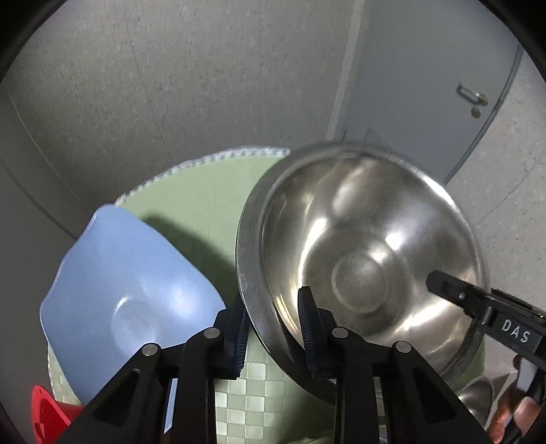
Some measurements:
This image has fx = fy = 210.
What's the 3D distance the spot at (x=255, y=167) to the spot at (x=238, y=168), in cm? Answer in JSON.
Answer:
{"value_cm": 3.1}
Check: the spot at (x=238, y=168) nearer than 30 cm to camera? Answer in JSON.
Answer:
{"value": false}
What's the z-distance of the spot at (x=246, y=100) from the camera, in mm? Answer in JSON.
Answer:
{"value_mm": 1119}
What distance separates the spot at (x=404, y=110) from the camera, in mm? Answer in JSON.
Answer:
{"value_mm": 911}
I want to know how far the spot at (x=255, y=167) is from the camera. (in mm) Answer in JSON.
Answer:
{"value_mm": 379}
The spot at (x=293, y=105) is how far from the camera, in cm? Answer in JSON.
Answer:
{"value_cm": 121.9}
